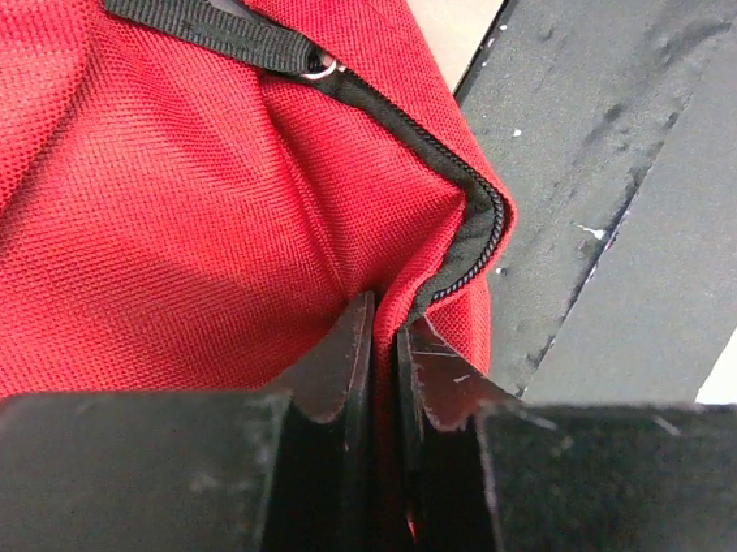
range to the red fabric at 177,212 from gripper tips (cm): 6.3
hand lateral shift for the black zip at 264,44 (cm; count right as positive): -3.1
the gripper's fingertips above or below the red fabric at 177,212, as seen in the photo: below
